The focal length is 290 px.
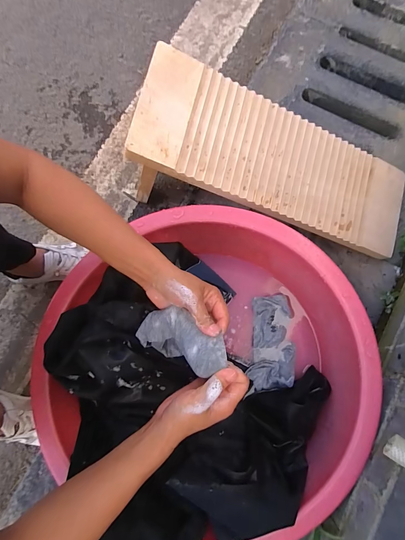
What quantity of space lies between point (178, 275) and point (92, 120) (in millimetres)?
567

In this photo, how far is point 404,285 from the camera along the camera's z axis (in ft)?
1.800

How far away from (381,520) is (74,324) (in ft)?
1.617

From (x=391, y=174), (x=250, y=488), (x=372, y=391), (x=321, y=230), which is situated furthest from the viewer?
(x=391, y=174)

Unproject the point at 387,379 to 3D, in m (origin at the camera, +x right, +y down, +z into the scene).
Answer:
(0.304, 0.180, 0.442)

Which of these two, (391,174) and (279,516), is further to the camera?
(391,174)

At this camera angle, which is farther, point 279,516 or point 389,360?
point 389,360

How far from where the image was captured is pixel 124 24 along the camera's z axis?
78.9cm

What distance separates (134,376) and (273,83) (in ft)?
2.383

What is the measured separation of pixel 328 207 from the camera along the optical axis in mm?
559

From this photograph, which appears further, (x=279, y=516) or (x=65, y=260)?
(x=65, y=260)

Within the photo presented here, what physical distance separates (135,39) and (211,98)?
0.431 meters

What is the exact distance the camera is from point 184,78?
507 mm

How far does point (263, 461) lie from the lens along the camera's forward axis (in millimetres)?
407

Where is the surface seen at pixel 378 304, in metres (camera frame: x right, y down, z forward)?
(0.373, 0.074, 0.583)

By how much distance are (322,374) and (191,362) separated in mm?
299

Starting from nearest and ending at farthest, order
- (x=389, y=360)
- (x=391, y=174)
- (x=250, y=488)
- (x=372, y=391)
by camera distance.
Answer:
(x=250, y=488) < (x=372, y=391) < (x=389, y=360) < (x=391, y=174)

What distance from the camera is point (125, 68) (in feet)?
2.505

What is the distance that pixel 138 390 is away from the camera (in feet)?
1.446

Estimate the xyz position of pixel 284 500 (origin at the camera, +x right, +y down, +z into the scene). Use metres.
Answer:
(0.112, 0.314, 0.361)

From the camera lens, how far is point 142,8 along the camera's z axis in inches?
31.69

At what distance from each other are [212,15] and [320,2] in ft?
0.914

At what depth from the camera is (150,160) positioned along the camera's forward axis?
0.479 metres
